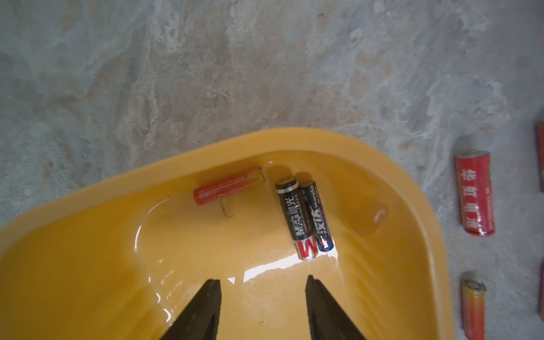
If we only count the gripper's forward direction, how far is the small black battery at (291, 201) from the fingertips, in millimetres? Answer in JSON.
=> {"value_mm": 32}
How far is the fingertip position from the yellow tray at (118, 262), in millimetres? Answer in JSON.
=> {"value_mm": 90}
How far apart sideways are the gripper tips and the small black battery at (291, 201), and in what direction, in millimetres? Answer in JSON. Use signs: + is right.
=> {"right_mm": 16}
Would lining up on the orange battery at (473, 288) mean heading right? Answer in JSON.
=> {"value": true}
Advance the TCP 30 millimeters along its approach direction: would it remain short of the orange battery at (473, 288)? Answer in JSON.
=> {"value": false}
